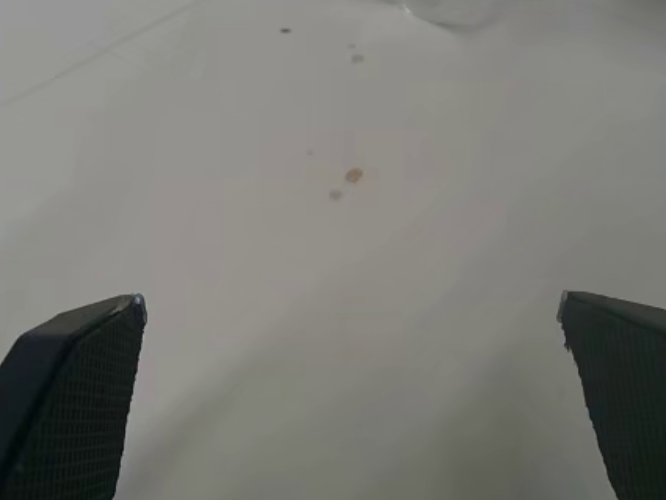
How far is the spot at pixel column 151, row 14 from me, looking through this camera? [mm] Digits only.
275
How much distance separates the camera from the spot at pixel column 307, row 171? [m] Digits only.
0.210
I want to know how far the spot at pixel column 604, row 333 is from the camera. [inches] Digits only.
3.6
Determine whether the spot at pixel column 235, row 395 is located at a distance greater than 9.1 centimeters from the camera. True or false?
True.
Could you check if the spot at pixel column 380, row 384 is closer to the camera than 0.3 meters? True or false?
True.
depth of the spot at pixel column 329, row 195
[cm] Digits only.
20.2
